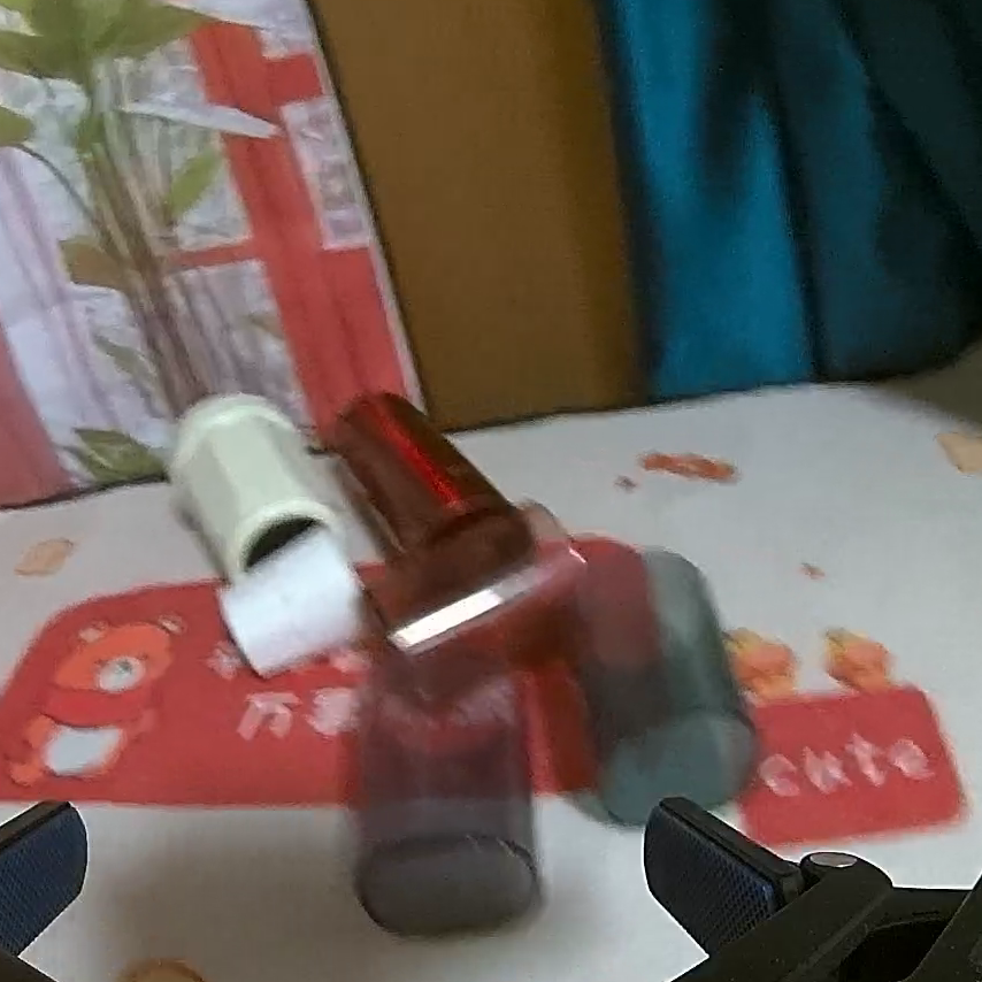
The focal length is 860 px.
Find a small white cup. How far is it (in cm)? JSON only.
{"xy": [293, 611], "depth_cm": 41.3}
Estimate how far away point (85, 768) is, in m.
0.419
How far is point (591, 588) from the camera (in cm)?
34.2
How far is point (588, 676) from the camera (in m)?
0.317
